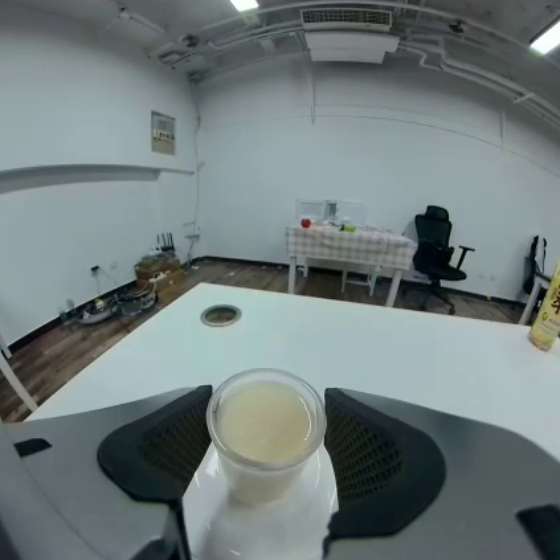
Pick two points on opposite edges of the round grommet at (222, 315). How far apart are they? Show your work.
Actual size ≈ 6.2 cm
Edges: (200, 315), (240, 315)
Size in the image = 240 - 200 = 40 px
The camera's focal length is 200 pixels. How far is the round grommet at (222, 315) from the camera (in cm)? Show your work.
Depth = focal length * actual size / size in the image = 200 * 6.2 / 40 = 31.0 cm
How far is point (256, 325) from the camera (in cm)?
27.5
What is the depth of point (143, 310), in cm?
166.3
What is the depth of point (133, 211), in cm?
185.5
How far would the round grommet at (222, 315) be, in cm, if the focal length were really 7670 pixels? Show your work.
Depth = focal length * actual size / size in the image = 7670 * 6.2 / 40 = 1188.8 cm
